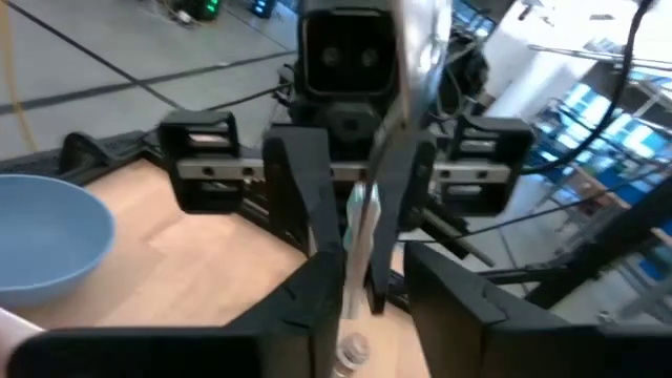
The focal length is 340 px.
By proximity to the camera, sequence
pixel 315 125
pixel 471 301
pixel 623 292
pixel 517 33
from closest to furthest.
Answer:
pixel 471 301, pixel 315 125, pixel 623 292, pixel 517 33

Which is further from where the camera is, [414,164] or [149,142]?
[149,142]

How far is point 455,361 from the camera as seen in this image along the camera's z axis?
0.070 metres

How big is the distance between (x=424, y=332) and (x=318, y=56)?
0.132 m

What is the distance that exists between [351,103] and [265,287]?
0.403m

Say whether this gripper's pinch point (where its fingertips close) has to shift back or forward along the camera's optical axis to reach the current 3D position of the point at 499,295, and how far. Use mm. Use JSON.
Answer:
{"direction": "back", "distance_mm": 41}

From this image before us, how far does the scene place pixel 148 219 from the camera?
1.631 feet

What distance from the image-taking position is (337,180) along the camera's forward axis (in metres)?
0.171

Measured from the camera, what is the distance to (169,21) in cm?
366.3

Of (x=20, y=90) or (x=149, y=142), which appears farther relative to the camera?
(x=20, y=90)

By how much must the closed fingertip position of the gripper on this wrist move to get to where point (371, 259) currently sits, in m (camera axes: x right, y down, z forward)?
(0.002, 0.005, 0.013)

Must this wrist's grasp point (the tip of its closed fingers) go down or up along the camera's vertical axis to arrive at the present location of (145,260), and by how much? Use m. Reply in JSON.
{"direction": "down", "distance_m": 0.071}

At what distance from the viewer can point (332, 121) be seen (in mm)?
175

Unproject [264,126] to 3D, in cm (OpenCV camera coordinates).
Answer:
(-64.1, -56.7, 292.1)

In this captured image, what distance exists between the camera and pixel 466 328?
0.064 meters

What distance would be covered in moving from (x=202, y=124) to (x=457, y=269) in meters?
0.130

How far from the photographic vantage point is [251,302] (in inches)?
18.92

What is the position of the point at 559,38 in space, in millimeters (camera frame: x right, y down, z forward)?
(2762, -1934, 4221)

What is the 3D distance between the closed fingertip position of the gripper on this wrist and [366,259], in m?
0.012

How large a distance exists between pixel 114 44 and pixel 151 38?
51.5 centimetres

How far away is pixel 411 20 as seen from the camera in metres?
0.088

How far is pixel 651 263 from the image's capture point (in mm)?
3576

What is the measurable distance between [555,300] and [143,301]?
62.6 cm

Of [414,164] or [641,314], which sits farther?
[641,314]

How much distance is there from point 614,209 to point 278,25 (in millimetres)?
5057

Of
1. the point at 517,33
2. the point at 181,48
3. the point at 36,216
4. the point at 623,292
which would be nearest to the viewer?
the point at 36,216

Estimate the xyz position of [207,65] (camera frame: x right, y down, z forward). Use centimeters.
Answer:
(-126.6, -122.4, 326.4)
